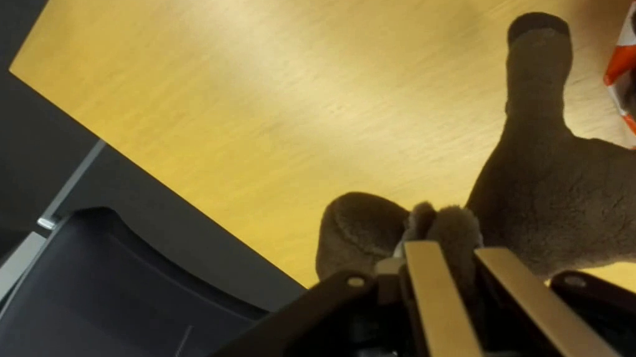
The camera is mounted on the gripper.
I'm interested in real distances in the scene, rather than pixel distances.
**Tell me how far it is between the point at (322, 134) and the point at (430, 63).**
11.7 centimetres

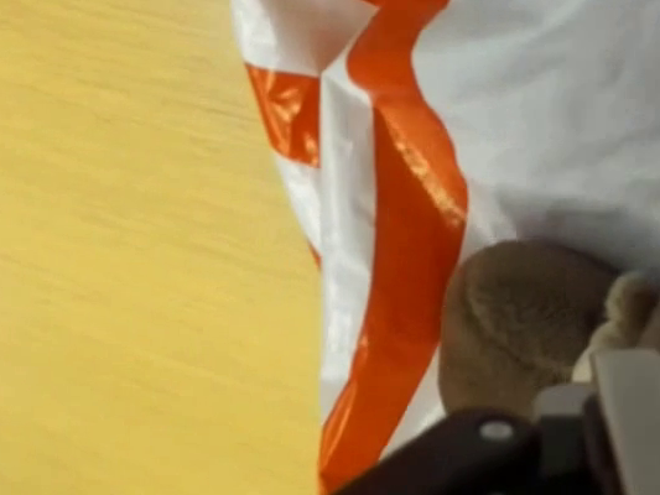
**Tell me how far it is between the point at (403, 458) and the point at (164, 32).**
25.7 centimetres

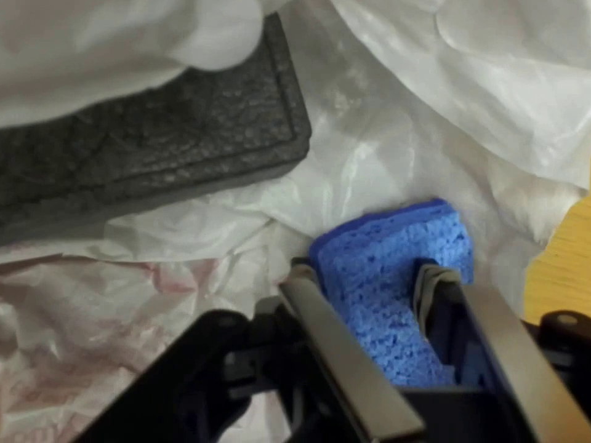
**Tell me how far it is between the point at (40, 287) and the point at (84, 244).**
3.0 centimetres

